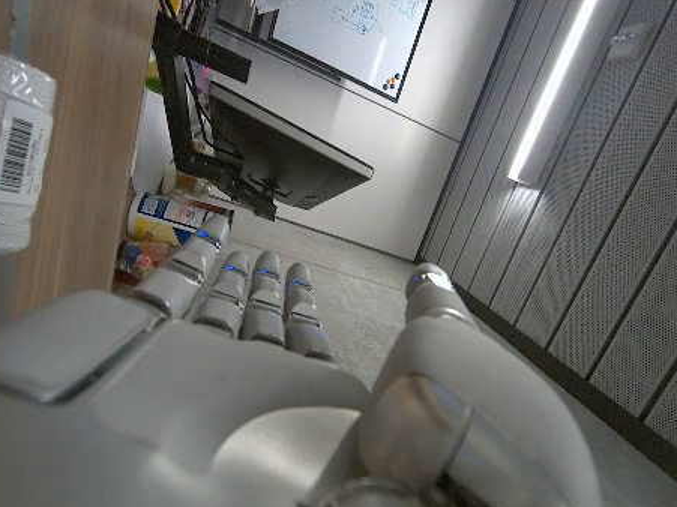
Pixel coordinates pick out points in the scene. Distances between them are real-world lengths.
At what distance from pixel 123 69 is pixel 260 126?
314 mm

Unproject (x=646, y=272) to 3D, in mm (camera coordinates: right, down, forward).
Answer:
(1094, 64, 1196)

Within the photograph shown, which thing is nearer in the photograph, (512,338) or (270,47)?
(512,338)

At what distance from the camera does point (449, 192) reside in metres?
2.376

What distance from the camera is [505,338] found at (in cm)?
166.4

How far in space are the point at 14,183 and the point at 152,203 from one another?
2.140ft

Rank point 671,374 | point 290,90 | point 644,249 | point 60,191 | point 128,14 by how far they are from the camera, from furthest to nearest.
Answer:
point 290,90, point 644,249, point 671,374, point 128,14, point 60,191

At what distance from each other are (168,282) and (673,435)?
1506 millimetres

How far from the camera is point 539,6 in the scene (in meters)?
2.016

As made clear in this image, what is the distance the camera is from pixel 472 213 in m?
2.113

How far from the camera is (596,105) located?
1.531 meters

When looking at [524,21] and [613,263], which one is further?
[524,21]

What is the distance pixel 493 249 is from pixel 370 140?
1004mm

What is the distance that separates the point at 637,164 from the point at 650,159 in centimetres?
4.1

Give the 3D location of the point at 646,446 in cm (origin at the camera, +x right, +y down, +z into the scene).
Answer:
(98.9, 57.5, 106.7)

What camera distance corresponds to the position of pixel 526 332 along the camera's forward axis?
5.144 ft

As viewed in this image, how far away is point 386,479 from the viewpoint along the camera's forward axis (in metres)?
0.052

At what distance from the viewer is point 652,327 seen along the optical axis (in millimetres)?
1139

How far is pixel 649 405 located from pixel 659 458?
14.2cm

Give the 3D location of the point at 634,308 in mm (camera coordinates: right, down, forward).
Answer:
(1061, 184, 1203)

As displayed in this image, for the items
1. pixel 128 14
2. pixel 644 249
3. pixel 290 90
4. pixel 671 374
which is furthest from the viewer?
pixel 290 90

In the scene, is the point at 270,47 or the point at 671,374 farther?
the point at 270,47

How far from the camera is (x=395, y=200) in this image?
2389 mm
